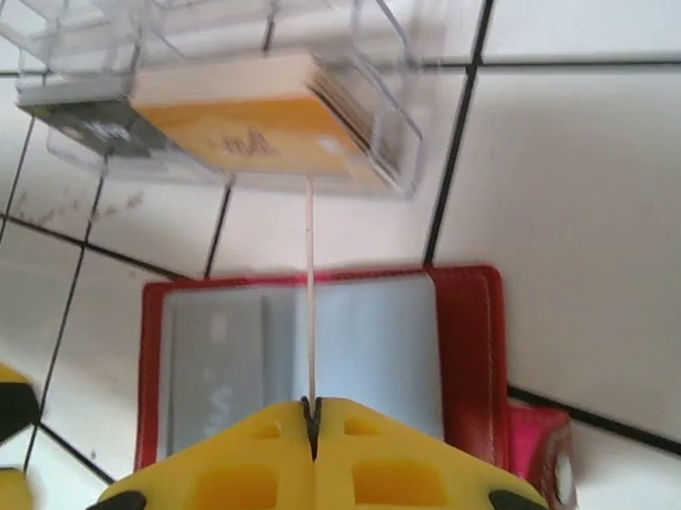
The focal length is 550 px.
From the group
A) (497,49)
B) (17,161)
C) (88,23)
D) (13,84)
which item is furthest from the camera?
(13,84)

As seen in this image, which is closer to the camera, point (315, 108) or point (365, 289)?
point (315, 108)

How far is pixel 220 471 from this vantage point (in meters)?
0.07

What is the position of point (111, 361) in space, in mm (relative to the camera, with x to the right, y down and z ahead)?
(-113, 52, 267)

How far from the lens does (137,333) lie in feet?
0.85

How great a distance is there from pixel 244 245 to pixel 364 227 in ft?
0.19

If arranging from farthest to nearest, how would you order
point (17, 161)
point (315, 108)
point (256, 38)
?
point (17, 161)
point (256, 38)
point (315, 108)

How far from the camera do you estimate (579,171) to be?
0.538 feet

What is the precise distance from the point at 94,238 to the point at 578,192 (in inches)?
9.40

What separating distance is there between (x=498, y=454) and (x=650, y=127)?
10.0cm

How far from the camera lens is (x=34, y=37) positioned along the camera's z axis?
14.51 inches

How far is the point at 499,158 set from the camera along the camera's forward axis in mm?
177

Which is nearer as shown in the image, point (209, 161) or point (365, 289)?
point (365, 289)

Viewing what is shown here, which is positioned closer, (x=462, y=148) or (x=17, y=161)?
(x=462, y=148)

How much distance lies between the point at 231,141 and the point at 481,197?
9.0 cm

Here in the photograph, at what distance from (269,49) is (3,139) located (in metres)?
0.24

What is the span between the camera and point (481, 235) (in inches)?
6.96

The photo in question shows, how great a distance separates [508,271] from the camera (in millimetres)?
171

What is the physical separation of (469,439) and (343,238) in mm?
80

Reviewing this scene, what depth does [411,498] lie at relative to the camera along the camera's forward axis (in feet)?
0.24

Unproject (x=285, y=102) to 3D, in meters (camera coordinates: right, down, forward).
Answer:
(-0.016, -0.045, 0.160)

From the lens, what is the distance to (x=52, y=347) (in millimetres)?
296

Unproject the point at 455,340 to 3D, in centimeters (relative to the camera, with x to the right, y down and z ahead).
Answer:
(3.5, 2.6, 17.3)
